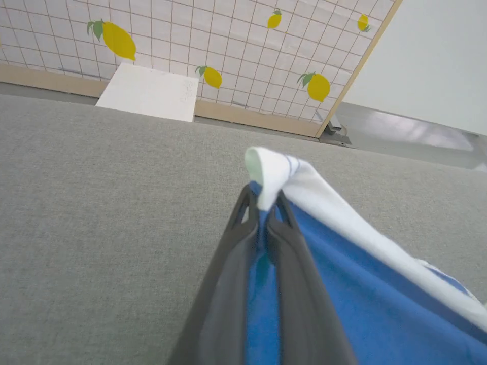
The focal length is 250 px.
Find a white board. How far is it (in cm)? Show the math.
Location: (148, 92)
Edge pixels: (108, 84), (195, 99)
Span in pixels = sqrt((195 - 108)^2 + (99 - 84)^2) = 88 px
Real span: about 21.8 cm
Distance from the camera = focal length * real span / span in pixels = 250 * 21.8 / 88 = 61.9 cm
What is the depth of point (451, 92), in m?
1.049
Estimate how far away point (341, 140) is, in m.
0.992
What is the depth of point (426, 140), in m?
1.196
